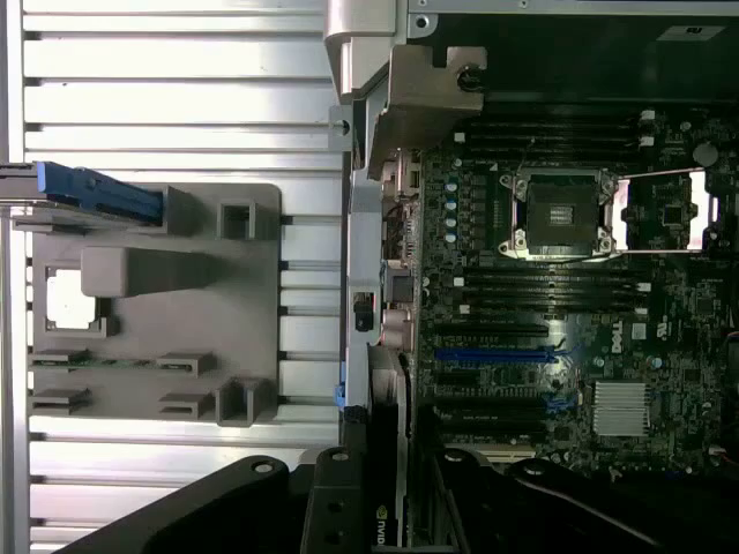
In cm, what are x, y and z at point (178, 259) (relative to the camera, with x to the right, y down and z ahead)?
(-14.2, -1.7, 33.8)

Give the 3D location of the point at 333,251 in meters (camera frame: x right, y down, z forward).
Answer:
(-0.030, -0.026, 0.382)

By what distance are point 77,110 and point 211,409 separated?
28.3cm

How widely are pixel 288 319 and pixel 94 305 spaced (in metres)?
0.156

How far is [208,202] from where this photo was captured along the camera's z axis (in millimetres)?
376

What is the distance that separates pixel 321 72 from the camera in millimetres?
383

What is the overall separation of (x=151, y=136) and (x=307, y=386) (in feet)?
0.833

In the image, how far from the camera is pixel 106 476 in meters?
0.399

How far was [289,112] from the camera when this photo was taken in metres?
0.386

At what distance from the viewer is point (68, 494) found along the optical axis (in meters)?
0.399

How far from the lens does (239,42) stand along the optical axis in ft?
1.265

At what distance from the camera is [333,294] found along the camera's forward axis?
1.256 feet

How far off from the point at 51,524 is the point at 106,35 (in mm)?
434

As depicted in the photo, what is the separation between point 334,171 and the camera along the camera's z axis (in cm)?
38.3

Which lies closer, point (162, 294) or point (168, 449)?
point (162, 294)

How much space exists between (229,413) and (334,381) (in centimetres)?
8.8

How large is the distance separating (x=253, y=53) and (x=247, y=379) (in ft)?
0.903

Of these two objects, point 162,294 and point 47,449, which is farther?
point 47,449

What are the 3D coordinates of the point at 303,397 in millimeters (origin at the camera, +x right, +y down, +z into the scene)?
(-56, 98, 386)

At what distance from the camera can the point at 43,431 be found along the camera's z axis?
397 millimetres
